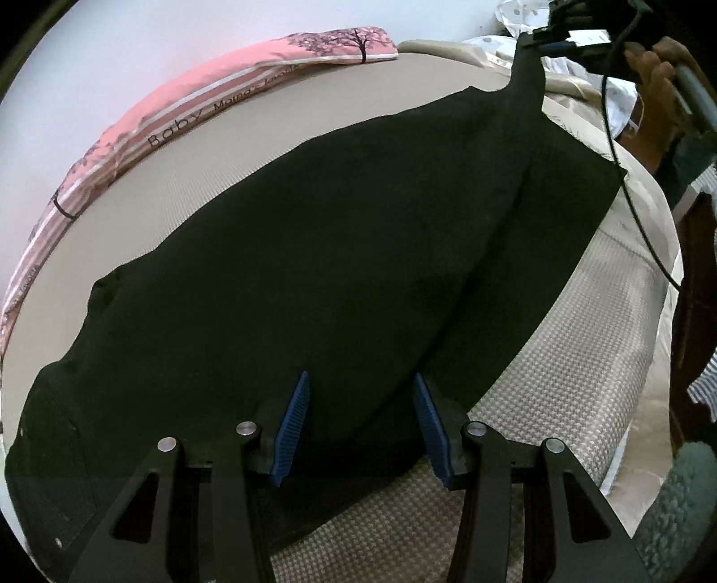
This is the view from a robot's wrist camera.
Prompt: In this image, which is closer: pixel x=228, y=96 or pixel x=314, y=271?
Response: pixel x=314, y=271

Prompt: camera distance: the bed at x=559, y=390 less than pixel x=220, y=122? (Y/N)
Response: Y

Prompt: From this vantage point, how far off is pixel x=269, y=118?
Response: about 10.8 inches

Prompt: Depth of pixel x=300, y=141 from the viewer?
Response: about 9.4 inches

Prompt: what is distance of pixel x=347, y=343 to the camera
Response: about 4.8 inches

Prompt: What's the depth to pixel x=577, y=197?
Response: about 6.5 inches

